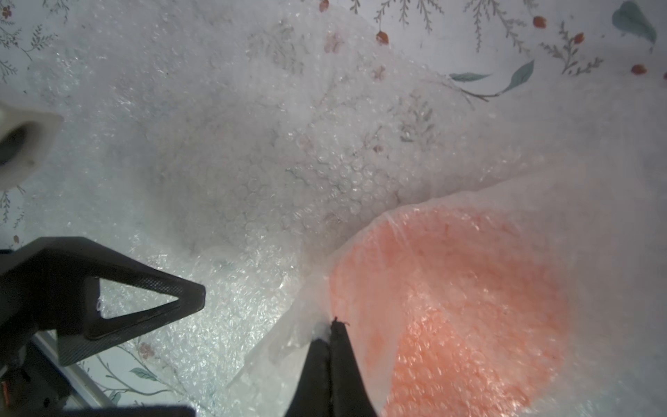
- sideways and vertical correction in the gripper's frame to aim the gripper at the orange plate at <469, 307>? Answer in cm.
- 10.0 centimeters right and 5.0 centimeters down
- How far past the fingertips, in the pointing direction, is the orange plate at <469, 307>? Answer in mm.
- 59 millimeters
